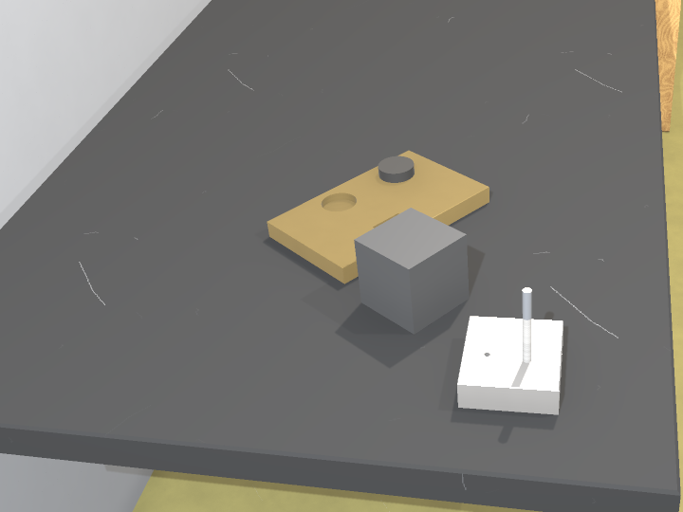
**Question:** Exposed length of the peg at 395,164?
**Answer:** 9 mm

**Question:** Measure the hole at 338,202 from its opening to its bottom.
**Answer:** 7 mm

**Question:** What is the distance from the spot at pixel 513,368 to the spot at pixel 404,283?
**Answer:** 100 mm

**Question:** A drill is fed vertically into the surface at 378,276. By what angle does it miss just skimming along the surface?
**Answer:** 0 deg

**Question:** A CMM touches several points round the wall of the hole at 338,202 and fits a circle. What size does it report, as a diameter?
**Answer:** 30 mm

